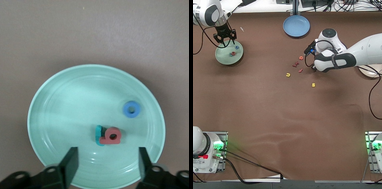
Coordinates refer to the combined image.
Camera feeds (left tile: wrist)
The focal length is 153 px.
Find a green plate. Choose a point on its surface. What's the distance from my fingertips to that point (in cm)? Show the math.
Where the fingertips would meet: at (108, 154), depth ≈ 16.4 cm
Green plate: at (61, 102), depth ≈ 22.4 cm
Forward = object depth − fingertip depth = 22.4 − 16.4 = 6.0 cm
Right of the fingertips ≈ -7.3 cm
Down from the fingertips ≈ -5.3 cm
Straight-line distance = √(forward² + right² + down²) = √(6.0² + (-7.3)² + (-5.3)²) = 10.8 cm
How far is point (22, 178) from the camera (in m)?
0.101
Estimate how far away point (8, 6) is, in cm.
20.2
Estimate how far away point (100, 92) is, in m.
0.220
